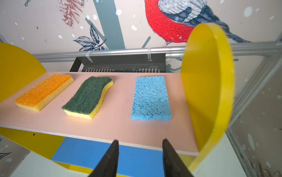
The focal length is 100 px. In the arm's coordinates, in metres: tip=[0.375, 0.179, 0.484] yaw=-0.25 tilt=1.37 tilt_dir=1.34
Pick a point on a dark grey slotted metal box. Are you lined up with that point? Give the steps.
Dark grey slotted metal box: at (122, 67)
Where the gripper would land if it went straight down: (143, 168)
Offset right in the image ≈ -0.091 m
Offset up in the image ≈ 0.371 m
Image right, in the arm's axes = (cos(yaw), sin(yaw)) = (cos(-0.25), sin(-0.25)) = (0.969, -0.247)
Image up, in the arm's axes = (-sin(yaw), cos(yaw)) = (0.247, 0.969)
Move = offset right × image right + offset up × image up = -0.091 × (0.969, -0.247) + 0.371 × (0.247, 0.969) = (0.003, 0.382) m
Goal = tip + move = (0.375, 0.179) + (0.003, 0.382) = (0.378, 0.561) m
Distance to move = √(0.003² + 0.382²) = 0.382 m
Lined up (within 0.02 m)? 0.382 ≥ 0.02, so no
